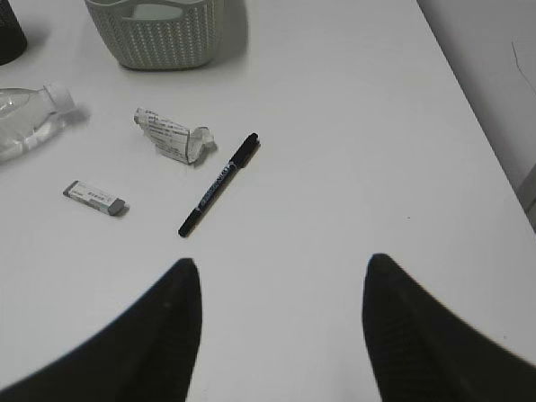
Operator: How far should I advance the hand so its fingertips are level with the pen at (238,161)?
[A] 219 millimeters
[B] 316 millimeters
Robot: [B]
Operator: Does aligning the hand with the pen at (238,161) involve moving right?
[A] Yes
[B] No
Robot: [B]
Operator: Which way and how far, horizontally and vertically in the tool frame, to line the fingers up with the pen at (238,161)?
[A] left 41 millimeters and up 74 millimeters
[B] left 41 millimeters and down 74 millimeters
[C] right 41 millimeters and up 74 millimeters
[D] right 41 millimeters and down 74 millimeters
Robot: [B]
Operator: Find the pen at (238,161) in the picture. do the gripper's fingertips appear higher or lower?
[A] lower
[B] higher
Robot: [A]
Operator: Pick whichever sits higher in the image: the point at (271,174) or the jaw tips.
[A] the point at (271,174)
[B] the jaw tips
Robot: [A]
